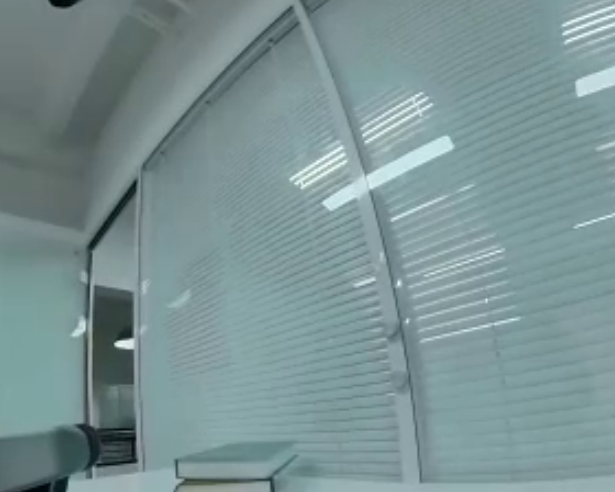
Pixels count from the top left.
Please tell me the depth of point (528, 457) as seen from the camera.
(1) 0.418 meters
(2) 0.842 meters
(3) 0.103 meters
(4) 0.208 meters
(1) 0.418 meters
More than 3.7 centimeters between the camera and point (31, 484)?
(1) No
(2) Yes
(2) Yes
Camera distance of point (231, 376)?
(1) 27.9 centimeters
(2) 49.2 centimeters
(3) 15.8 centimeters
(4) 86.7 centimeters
(4) 86.7 centimeters
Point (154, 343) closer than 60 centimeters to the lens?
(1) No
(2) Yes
(1) No
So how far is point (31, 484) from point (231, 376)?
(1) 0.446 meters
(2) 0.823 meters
(2) 0.823 meters
